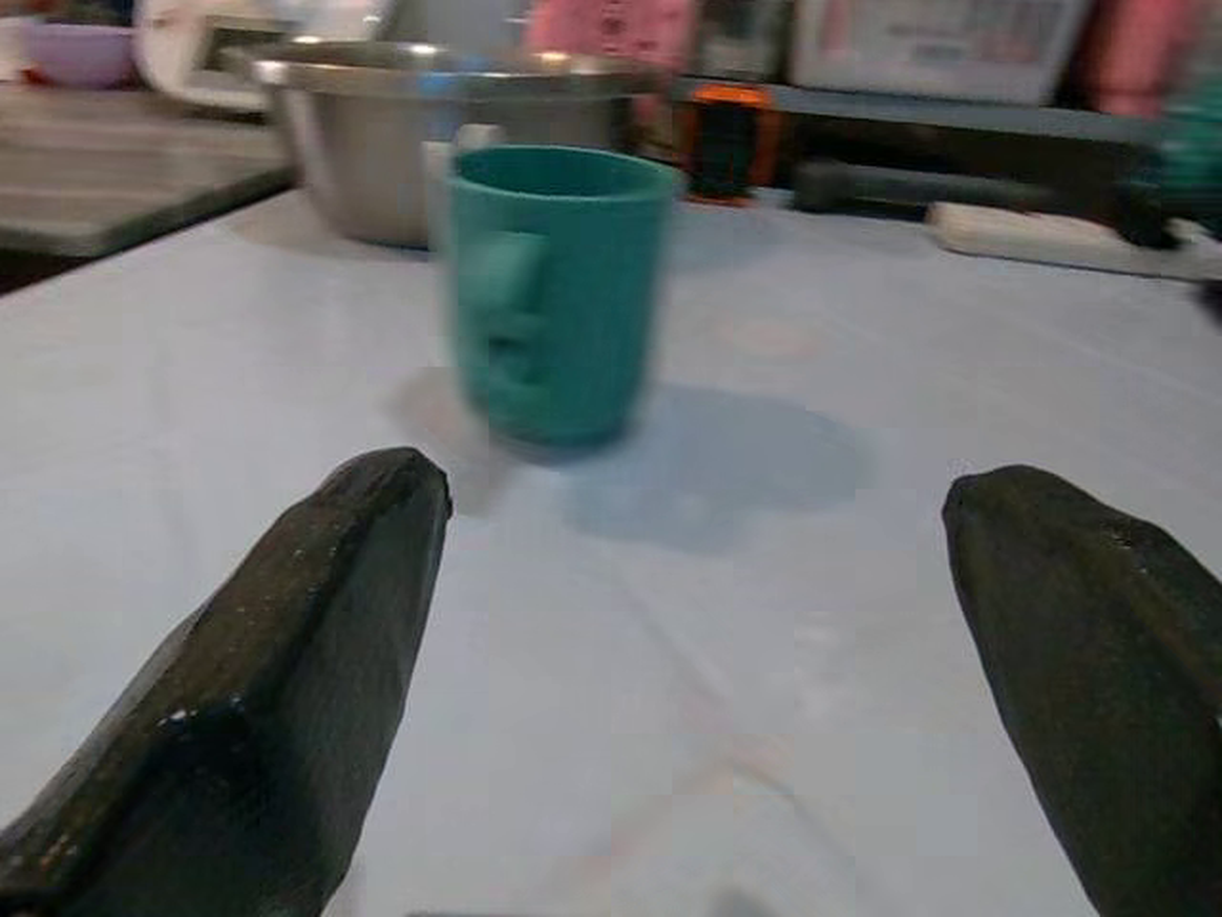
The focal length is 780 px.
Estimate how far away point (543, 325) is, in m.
0.245
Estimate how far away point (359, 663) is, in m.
0.072
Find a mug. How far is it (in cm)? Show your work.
Position in the image: (556, 287)
Edges: (447, 282), (653, 311)
Size in pixels = √((653 − 447)² + (311 − 282)²) = 208 px
True size ≈ 6.9 cm
Depth = focal length × true size / size in pixels = 780 × 6.9 / 208 = 25.9 cm
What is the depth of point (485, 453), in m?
0.284
